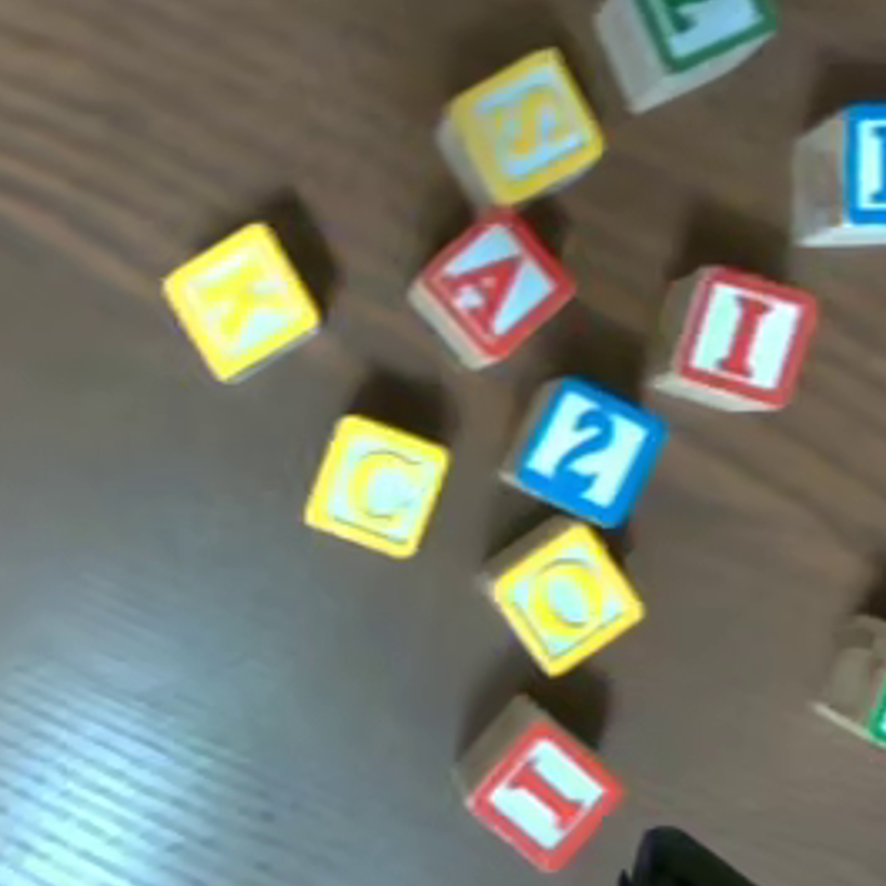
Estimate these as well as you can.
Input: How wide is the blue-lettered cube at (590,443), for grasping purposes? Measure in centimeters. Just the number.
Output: 3.3
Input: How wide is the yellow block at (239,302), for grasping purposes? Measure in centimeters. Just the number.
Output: 3.0
